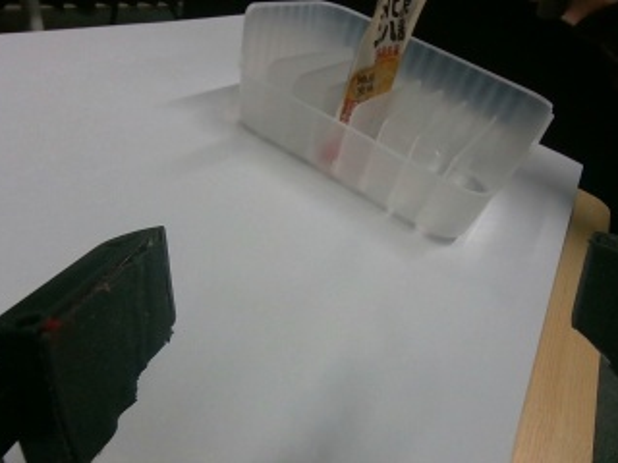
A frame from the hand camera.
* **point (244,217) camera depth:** 10.9 inches
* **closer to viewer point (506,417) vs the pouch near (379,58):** point (506,417)
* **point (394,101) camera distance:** 15.3 inches
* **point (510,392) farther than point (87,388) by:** 6.1 inches
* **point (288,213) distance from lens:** 11.5 inches
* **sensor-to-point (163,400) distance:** 7.0 inches
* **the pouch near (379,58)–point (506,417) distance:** 9.9 inches
